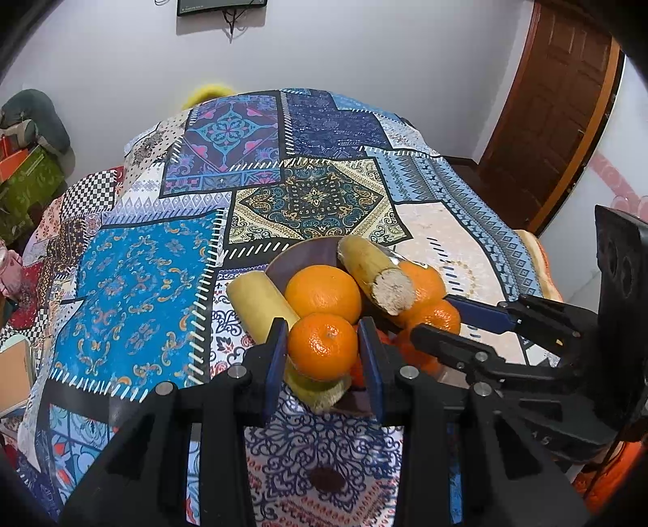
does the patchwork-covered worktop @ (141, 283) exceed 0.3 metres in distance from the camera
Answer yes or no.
no

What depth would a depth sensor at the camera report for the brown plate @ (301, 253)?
I'd estimate 0.258 metres.

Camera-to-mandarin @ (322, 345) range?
The depth is 0.103 metres.

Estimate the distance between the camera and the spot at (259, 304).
Estimated at 0.166 metres.

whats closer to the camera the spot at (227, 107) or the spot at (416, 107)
The spot at (227, 107), by the look of it.

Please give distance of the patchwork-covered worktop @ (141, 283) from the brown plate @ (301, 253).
I get 0.183 metres.

